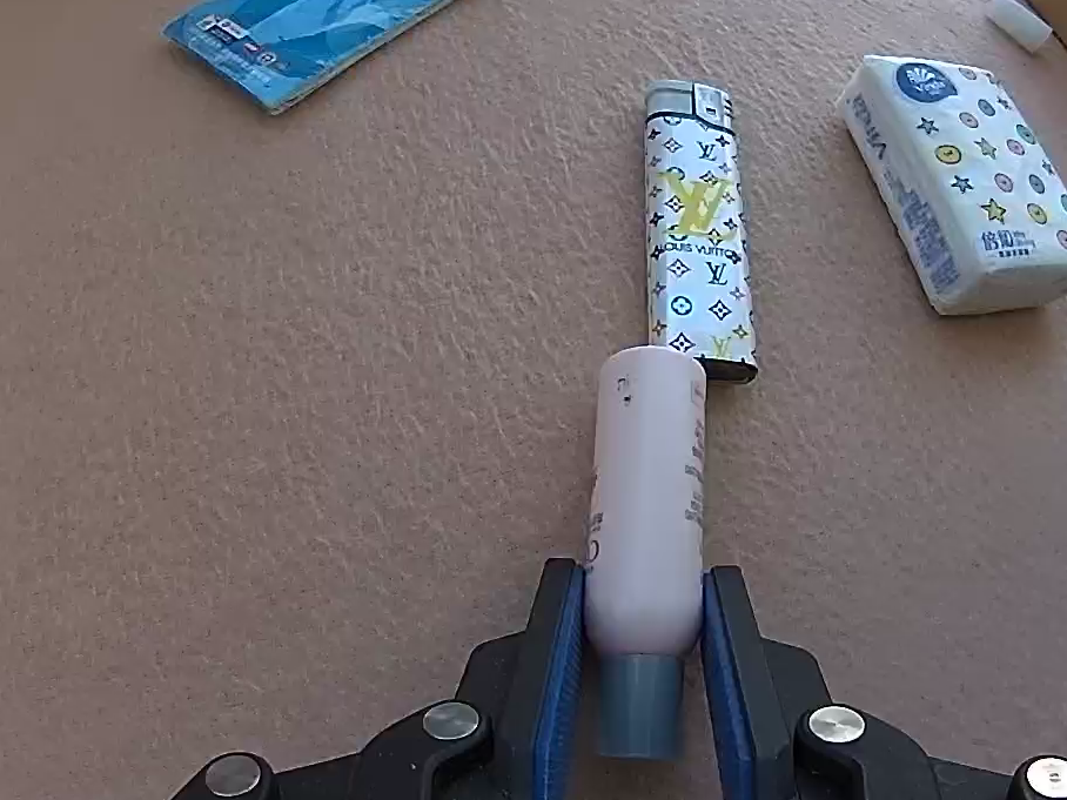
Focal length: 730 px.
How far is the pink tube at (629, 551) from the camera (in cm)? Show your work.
Physical size ≈ 1.9 cm
Edges: (587, 550), (702, 553)
Size in the image = sqrt((702 - 587)^2 + (553 - 550)^2) = 115 px
Distance = focal length * physical size / size in the image = 730 * 1.9 / 115 = 12.1 cm
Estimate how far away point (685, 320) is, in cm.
14.8
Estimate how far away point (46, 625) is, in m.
0.100
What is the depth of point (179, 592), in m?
0.111
